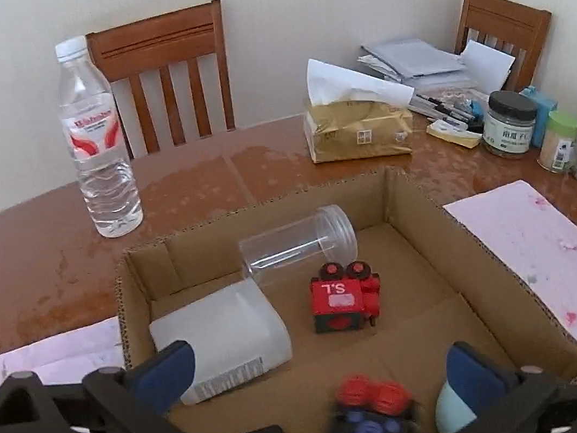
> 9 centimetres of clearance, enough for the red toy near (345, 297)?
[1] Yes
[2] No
1
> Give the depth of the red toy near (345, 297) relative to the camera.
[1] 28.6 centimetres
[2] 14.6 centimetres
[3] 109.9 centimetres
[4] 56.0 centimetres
1
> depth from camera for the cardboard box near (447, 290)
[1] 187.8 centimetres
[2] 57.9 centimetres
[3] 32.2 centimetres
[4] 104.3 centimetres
3
